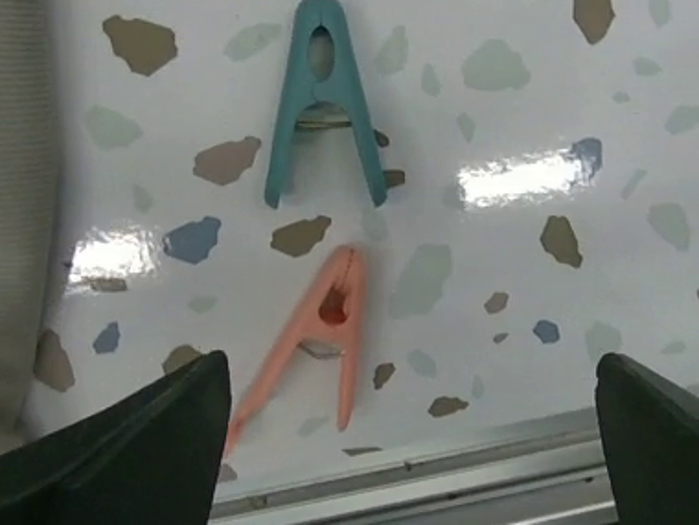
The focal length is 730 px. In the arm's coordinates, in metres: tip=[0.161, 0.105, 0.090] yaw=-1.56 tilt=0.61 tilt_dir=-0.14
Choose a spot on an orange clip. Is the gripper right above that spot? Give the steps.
Orange clip: pixel (328, 315)
Spot straight below the gripper: (387, 272)
Offset right in the image ~ -0.019 m
Offset up in the image ~ -0.010 m
Image right, in the arm's axes = (cos(yaw), sin(yaw)) = (cos(-1.56), sin(-1.56)) = (0.011, -1.000)
Image up, in the arm's axes = (-sin(yaw), cos(yaw)) = (1.000, 0.011)
Move = offset right * image right + offset up * image up = -0.019 * (0.011, -1.000) + (-0.010) * (1.000, 0.011) = (-0.010, 0.019) m
Goal = tip + move = (0.161, 0.105) + (-0.010, 0.019) = (0.151, 0.124) m
Length of the move = sqrt((-0.010)**2 + 0.019**2) = 0.021 m
Lined up (within 0.02 m)? 0.021 >= 0.02, so no
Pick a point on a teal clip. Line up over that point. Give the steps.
Teal clip: pixel (341, 89)
Spot straight below the gripper: (387, 272)
Offset right in the image ~ -0.013 m
Offset up in the image ~ 0.056 m
Image right, in the arm's axes = (cos(yaw), sin(yaw)) = (cos(-1.56), sin(-1.56)) = (0.011, -1.000)
Image up, in the arm's axes = (-sin(yaw), cos(yaw)) = (1.000, 0.011)
Move = offset right * image right + offset up * image up = -0.013 * (0.011, -1.000) + 0.056 * (1.000, 0.011) = (0.056, 0.014) m
Goal = tip + move = (0.161, 0.105) + (0.056, 0.014) = (0.217, 0.119) m
Length of the move = sqrt(0.056**2 + 0.014**2) = 0.058 m
Lined up to begin with (within 0.02 m)? 0.058 >= 0.02, so no
